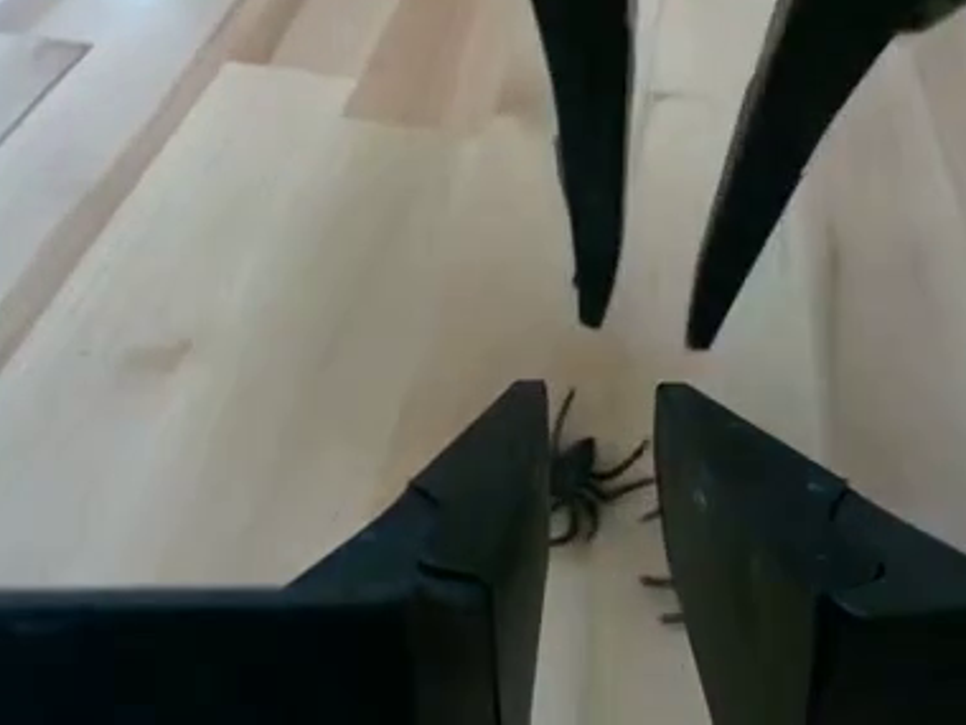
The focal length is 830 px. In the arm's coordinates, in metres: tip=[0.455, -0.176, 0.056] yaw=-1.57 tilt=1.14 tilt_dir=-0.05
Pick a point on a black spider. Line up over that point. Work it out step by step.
Black spider: pixel (598, 494)
Spot straight below the gripper: (555, 599)
Error right in the picture ≈ 0.009 m
Error up in the picture ≈ 0.021 m
Picture right, in the arm's axes = (cos(yaw), sin(yaw)) = (cos(-1.57), sin(-1.57)) = (0.001, -1.000)
Picture up, in the arm's axes = (-sin(yaw), cos(yaw)) = (1.000, 0.001)
Move = error right * picture right + error up * picture up = 0.009 * (0.001, -1.000) + 0.021 * (1.000, 0.001) = (0.021, -0.009) m
Target = tip + move = (0.455, -0.176) + (0.021, -0.009) = (0.476, -0.185) m
Length of the move = sqrt(0.021^2 + (-0.009)^2) = 0.023 m
Lined up to begin with (within 0.02 m)? 0.023 >= 0.02, so no
